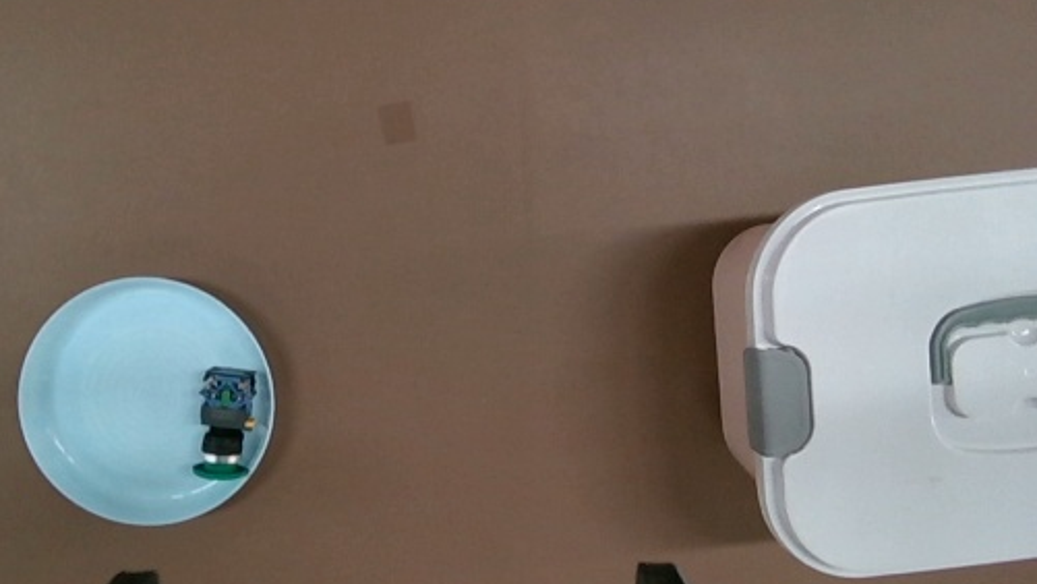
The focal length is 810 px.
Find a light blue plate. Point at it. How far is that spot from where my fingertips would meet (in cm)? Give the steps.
Where the fingertips would meet: at (403, 579), depth ≈ 16.4 cm
Light blue plate: at (123, 355), depth ≈ 59.8 cm
Ahead = object depth - fingertip depth = 59.8 - 16.4 = 43.4 cm
Right of the fingertips ≈ -23.7 cm
Down from the fingertips ≈ -0.3 cm
Total distance = √(ahead² + right² + down²) = √(43.4² + (-23.7)² + (-0.3)²) = 49.5 cm
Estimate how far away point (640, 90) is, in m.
0.604
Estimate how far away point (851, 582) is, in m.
0.645
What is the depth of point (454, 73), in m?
0.596
